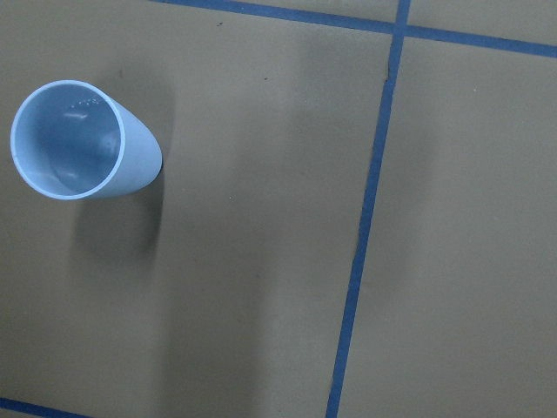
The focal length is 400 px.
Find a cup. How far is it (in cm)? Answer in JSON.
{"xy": [80, 147], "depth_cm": 32.5}
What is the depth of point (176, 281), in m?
0.364
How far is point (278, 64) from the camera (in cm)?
35.8
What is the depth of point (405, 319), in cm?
35.2
